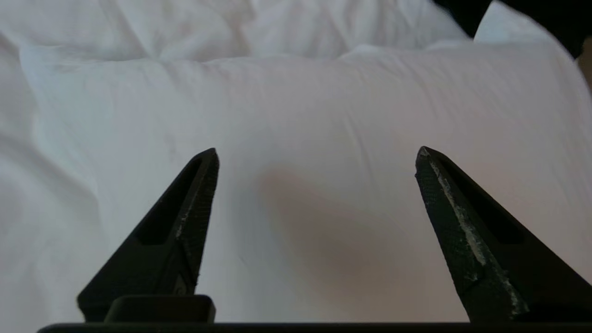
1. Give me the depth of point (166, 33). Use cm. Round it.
28
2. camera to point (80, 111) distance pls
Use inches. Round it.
10
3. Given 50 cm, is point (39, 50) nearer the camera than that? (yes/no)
yes
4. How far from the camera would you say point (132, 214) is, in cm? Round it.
26
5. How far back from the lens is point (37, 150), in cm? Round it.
24
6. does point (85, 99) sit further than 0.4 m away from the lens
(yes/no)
no
